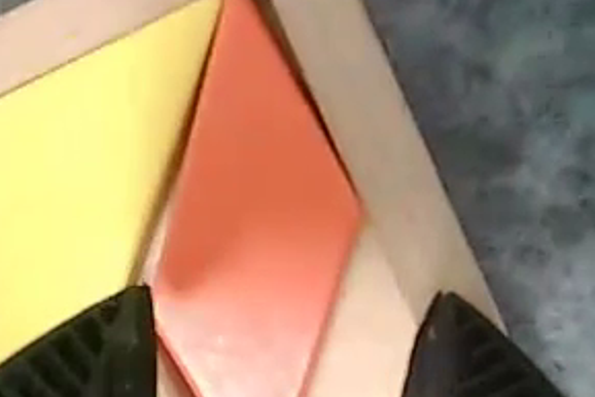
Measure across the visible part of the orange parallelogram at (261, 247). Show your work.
Actual size ≈ 2.7 cm
Opposite edges: (170, 222), (344, 270)
Size in the image = sqrt((344 - 170)^2 + (270 - 222)^2) = 180 px
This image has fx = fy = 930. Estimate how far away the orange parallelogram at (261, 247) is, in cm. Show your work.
Distance = focal length * actual size / size in the image = 930 * 2.7 / 180 = 13.9 cm
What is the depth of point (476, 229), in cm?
13.9
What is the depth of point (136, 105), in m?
0.14
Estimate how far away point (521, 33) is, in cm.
13.0
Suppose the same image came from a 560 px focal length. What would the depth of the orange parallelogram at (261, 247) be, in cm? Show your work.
Distance = focal length * actual size / size in the image = 560 * 2.7 / 180 = 8.4 cm
